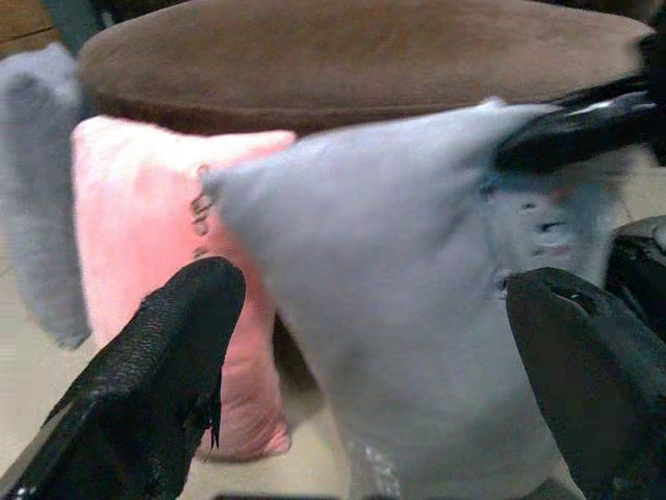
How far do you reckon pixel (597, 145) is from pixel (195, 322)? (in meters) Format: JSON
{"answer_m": 0.235}
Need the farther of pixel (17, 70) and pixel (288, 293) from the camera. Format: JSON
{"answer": "pixel (17, 70)"}
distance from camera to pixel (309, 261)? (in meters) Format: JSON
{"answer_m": 0.301}
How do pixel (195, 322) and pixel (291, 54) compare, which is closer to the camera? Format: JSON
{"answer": "pixel (195, 322)"}
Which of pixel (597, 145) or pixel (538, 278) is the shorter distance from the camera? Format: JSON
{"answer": "pixel (538, 278)"}
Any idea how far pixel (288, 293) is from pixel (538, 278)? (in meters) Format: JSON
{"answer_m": 0.248}
